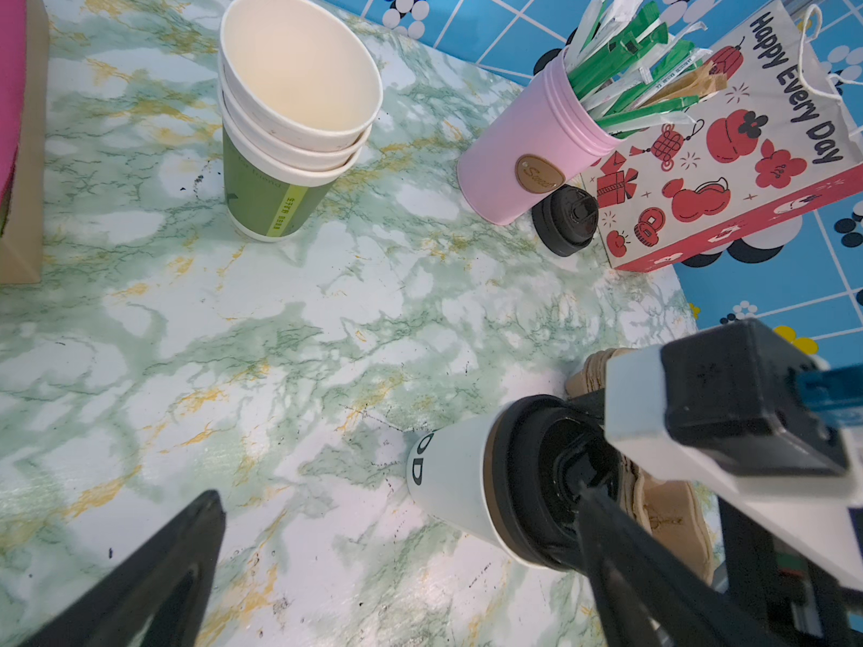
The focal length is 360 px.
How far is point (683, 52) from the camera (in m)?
0.28
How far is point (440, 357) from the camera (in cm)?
35.7
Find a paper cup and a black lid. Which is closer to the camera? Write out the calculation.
Paper cup: pixel (302, 75), depth ≈ 24.0 cm
Black lid: pixel (565, 217), depth ≈ 47.5 cm
Comparison: 24.0 < 47.5
Closer: paper cup
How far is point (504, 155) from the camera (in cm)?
39.1
